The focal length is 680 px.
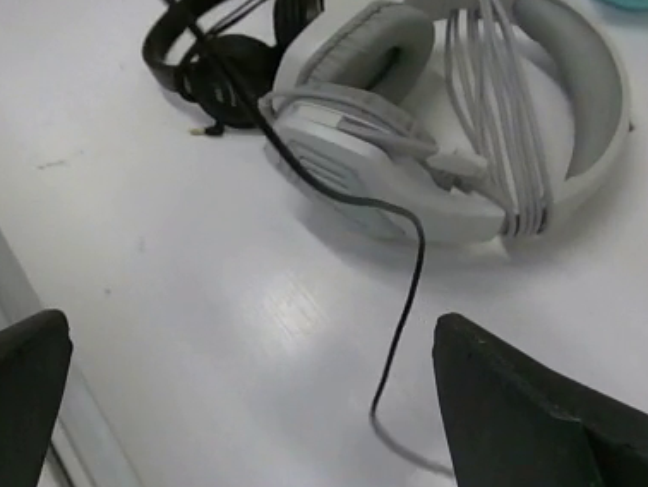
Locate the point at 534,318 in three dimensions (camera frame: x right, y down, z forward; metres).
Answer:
(0.121, 0.043, 0.400)

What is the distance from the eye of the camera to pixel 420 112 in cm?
48.6

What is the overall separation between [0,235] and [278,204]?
0.23 metres

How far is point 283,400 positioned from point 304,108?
173mm

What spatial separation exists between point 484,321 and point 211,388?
171 millimetres

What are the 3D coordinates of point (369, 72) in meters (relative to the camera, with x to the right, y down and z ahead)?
(0.029, -0.110, 0.437)

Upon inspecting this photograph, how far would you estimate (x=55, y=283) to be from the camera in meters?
0.48

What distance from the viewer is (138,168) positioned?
51.6 cm

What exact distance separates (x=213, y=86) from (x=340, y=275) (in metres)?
0.17

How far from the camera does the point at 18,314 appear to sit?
47.6cm

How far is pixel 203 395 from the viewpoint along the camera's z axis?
416mm

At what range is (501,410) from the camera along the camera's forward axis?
4.20 inches

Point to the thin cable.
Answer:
(414, 283)

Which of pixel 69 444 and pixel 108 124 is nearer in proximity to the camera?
pixel 69 444

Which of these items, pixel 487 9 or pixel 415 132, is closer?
pixel 415 132

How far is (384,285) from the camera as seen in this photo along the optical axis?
0.43 metres

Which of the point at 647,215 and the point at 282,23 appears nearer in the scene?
the point at 647,215

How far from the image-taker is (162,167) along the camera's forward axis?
1.678 feet
